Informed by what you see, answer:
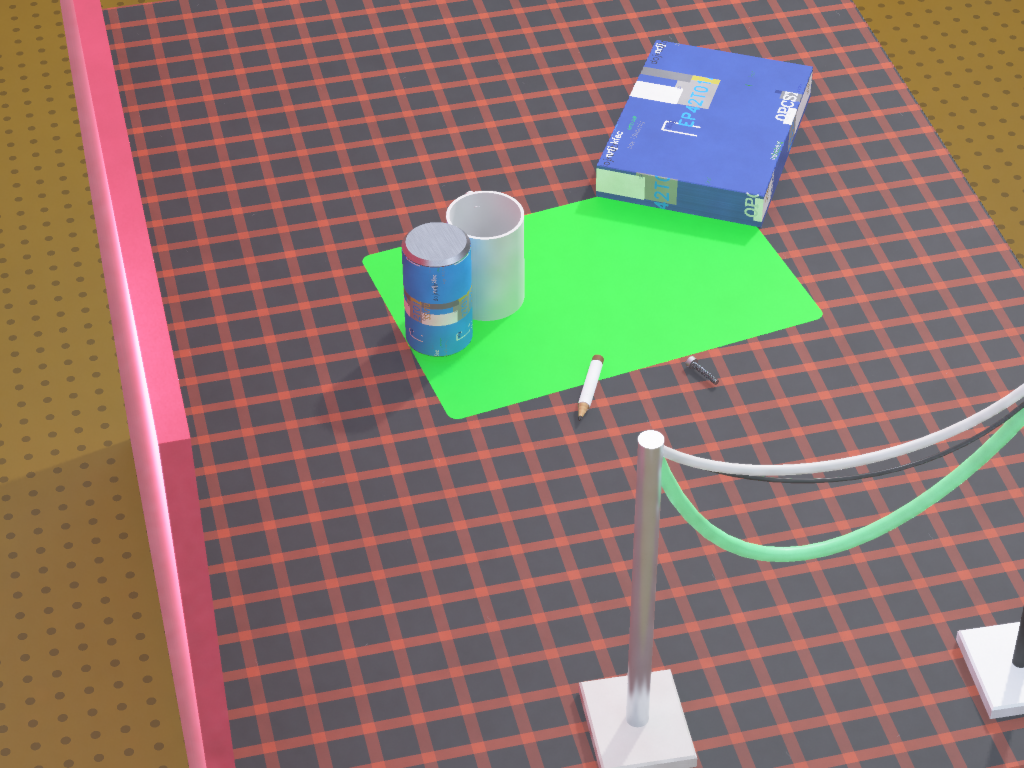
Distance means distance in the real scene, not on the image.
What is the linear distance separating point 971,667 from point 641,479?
1.368 ft

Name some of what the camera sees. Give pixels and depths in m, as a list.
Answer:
- can (437, 289): 2.206 m
- box (705, 133): 2.467 m

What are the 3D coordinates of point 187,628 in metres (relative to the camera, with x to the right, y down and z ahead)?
(-0.214, 0.162, 1.534)

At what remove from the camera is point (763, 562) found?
206.6 centimetres

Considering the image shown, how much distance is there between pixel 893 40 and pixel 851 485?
1914 mm

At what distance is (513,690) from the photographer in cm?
195.9

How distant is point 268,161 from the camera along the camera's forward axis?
2.504m

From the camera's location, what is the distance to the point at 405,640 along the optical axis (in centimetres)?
200.1

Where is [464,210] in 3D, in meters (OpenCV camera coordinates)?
(-0.047, -0.172, 2.299)

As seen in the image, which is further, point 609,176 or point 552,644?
point 609,176

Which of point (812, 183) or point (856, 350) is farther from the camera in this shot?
point (812, 183)

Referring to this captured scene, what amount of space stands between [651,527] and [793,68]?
945 mm

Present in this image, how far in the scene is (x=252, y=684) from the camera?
196.5 centimetres

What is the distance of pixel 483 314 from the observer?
2303 mm

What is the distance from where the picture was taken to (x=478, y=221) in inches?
91.17

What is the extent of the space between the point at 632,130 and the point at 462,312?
35.4 centimetres

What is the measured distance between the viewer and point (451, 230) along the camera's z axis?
2.220 m

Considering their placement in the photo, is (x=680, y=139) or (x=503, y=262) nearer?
(x=503, y=262)
